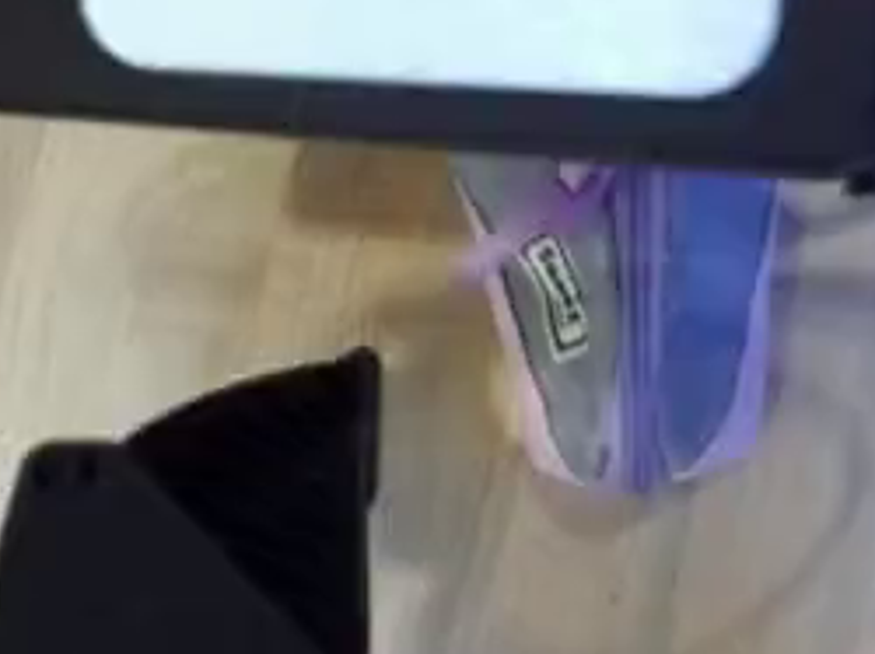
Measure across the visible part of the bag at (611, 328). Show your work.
True size: about 8.1 cm
Edges: (498, 320), (767, 339)
Size in the image = sqrt((767 - 498)^2 + (339 - 320)^2) = 270 px
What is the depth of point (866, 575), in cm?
39.6
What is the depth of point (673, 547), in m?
0.406
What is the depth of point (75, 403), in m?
0.443
